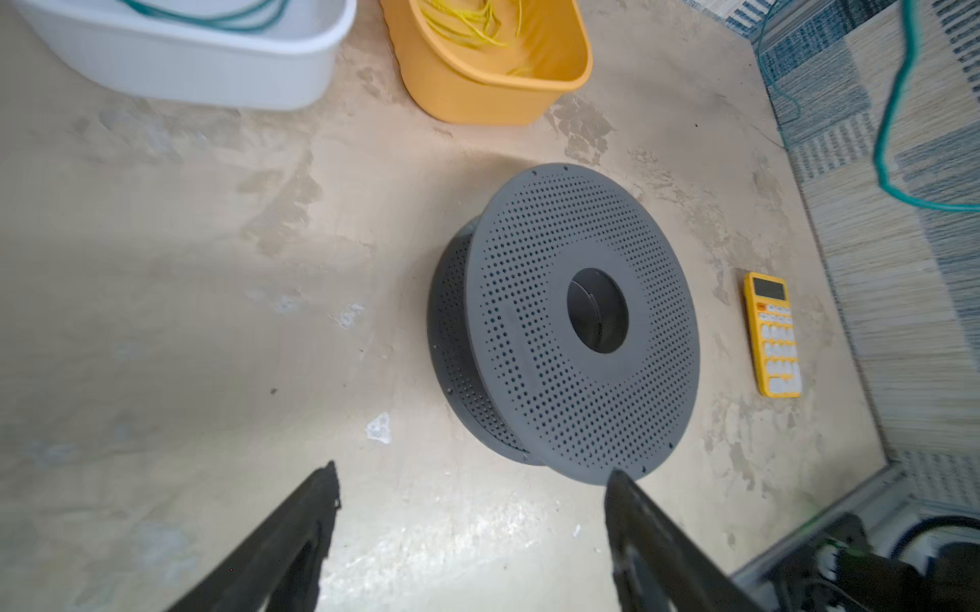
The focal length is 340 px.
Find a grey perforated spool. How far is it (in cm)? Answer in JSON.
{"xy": [590, 406], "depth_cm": 20.5}
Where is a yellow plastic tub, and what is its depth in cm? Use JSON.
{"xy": [461, 85], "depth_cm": 24.1}
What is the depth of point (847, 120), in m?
0.58
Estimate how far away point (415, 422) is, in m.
0.23
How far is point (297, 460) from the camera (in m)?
0.19
